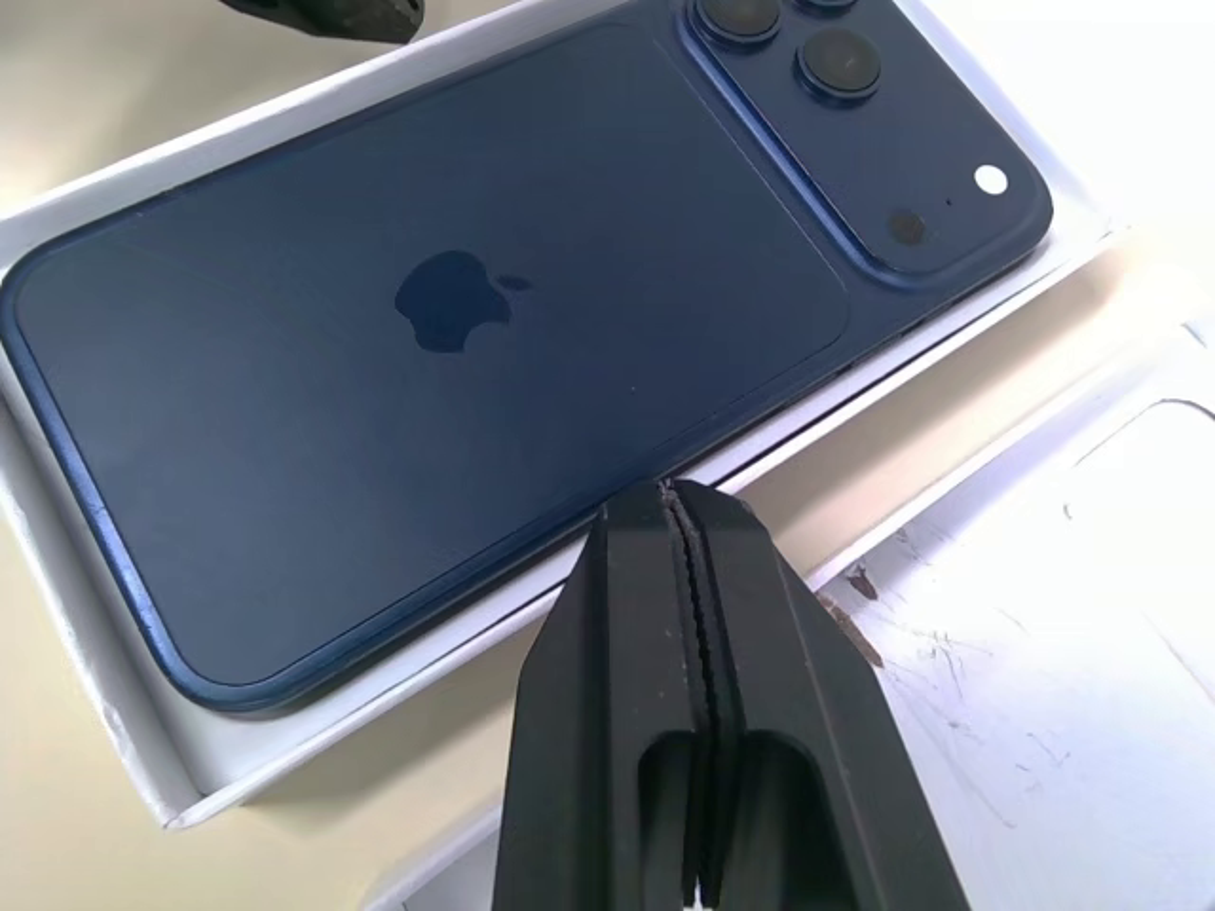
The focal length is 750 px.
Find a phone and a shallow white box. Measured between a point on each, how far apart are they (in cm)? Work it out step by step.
Phone: pixel (335, 378), depth: about 10.4 cm
Shallow white box: pixel (196, 760), depth: about 9.6 cm
Gap across the image: about 5.2 cm
Depth gap = 10.4 - 9.6 = 0.8 cm
Total distance = sqrt(gap across the image^2 + depth gap^2) = sqrt(5.2^2 + 0.8^2) = 5.3 cm
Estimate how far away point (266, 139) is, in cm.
11.6
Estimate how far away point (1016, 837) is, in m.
0.108
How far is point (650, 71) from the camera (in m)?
0.128
